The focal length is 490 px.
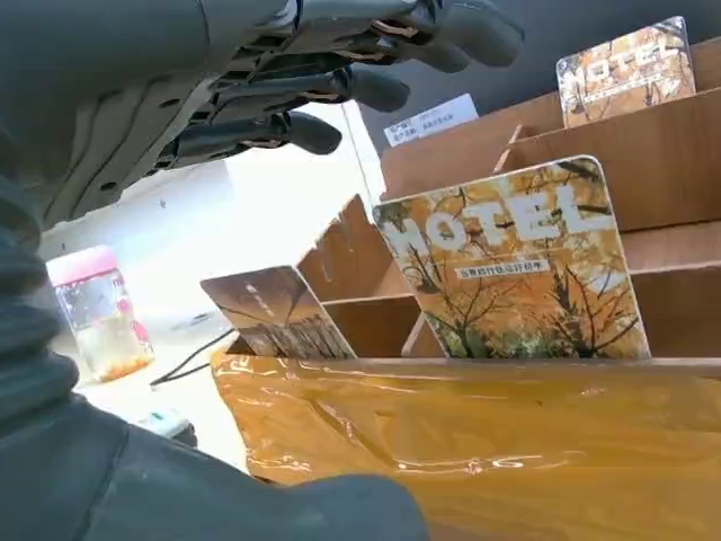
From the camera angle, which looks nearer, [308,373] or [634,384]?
[634,384]

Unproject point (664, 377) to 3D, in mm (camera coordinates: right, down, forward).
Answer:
(64, 22, 96)

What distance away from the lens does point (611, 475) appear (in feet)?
0.35

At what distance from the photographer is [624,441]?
10.5 cm

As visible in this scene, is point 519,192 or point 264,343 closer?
point 519,192

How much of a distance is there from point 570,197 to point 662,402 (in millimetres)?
50

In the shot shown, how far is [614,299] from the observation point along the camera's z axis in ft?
0.32

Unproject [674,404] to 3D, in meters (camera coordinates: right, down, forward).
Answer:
(0.066, 0.028, 0.096)

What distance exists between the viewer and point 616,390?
0.336 ft

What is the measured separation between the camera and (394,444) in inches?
5.76

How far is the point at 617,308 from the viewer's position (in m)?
0.10

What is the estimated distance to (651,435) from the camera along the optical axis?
0.10 m

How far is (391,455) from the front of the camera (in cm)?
14.9

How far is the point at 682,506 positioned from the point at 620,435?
0.02 m

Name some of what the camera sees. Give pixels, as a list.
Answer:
- hotel key card (517,265)

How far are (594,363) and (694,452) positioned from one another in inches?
1.07

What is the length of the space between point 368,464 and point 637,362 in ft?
0.30
